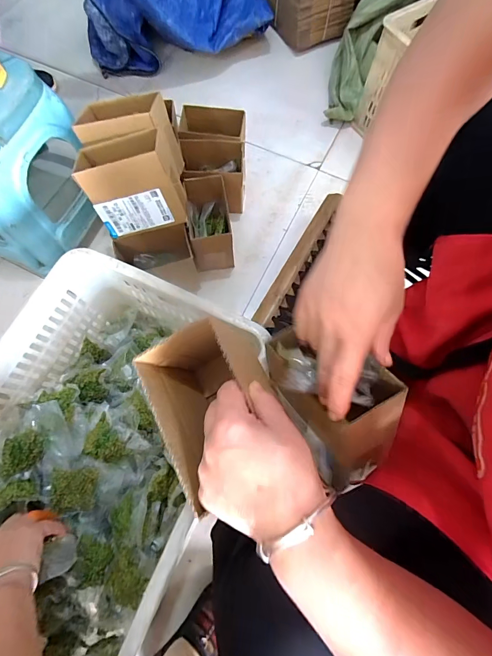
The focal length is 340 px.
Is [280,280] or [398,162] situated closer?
[398,162]

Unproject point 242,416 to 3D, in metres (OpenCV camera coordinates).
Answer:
(-0.003, 0.065, 0.255)

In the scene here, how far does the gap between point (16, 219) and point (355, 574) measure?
30.52 inches

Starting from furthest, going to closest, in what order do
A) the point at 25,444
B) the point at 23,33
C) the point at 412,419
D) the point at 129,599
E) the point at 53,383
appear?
the point at 23,33
the point at 53,383
the point at 25,444
the point at 129,599
the point at 412,419

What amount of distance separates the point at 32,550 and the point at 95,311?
369mm

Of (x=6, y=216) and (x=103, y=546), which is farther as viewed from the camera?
(x=6, y=216)

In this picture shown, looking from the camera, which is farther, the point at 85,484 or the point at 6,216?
the point at 6,216

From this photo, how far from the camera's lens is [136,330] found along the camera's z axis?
25.99 inches

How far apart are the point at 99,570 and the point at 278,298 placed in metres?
0.477

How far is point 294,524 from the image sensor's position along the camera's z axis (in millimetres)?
219

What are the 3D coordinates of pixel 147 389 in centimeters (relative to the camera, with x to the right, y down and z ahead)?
(-9.2, 5.7, 32.1)

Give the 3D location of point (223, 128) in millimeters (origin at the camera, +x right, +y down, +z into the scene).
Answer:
(-56, -501, 835)

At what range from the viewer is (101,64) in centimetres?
99.8

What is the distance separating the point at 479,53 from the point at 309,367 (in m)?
0.277

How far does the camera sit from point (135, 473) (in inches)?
21.57

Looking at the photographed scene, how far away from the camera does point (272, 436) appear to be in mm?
248

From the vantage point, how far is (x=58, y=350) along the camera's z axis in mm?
578

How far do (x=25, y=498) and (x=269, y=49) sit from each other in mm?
1340

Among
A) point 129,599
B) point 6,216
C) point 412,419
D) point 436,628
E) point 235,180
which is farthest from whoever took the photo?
point 235,180

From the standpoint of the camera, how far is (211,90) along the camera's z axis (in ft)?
3.462

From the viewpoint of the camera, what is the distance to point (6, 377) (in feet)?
1.623

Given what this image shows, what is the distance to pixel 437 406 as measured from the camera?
42.6 cm

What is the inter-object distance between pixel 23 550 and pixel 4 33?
147.3 cm
